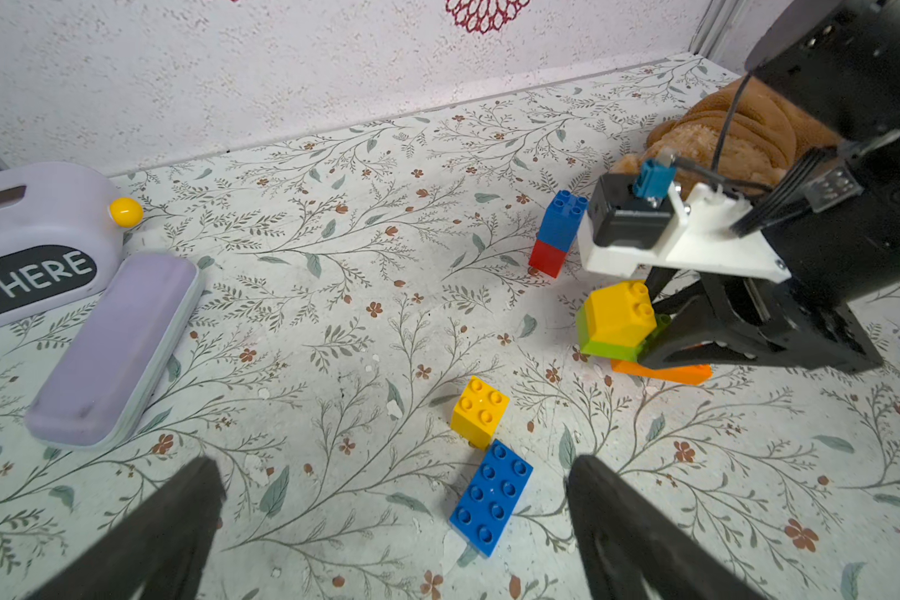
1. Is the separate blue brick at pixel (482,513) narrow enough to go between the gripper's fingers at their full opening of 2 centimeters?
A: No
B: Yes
A
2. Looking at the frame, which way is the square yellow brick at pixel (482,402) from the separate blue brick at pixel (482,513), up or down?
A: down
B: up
B
